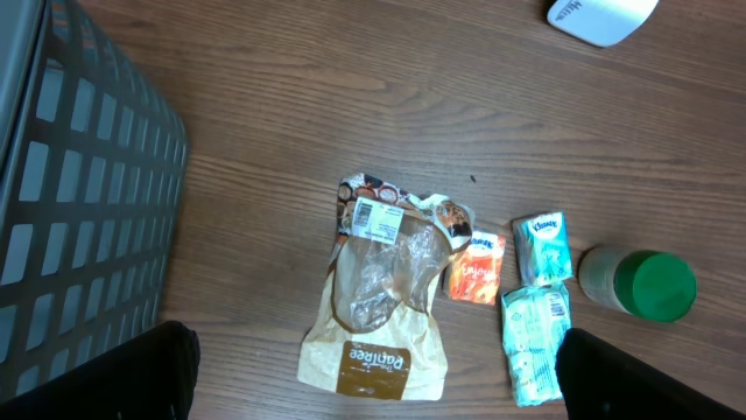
Need the left-right offset of the green lid wrt the fingertips. Tell me briefly.
Estimate: 26.4 centimeters to the right.
If the hand keeps moving straight where it points, how far until the fingertips are level with the tan bag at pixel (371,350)? Tell me briefly.
About 20.5 centimeters along the axis.
Measure how far the white printed label at pixel (377,217) is from the gripper's fingertips. Answer in a sentence.
It's 28.4 centimeters.
